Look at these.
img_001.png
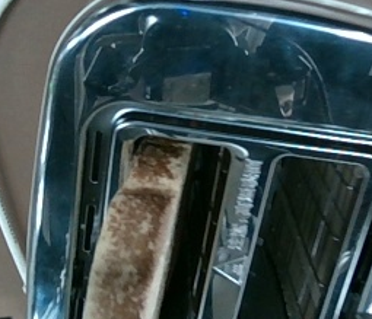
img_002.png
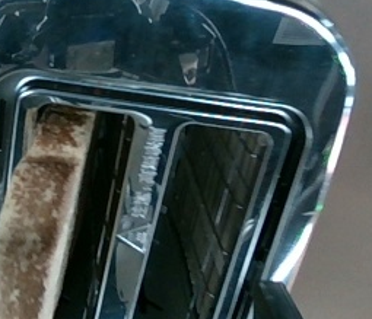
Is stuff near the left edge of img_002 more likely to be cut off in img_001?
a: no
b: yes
a: no

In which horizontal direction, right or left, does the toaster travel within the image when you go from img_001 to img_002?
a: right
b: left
b: left

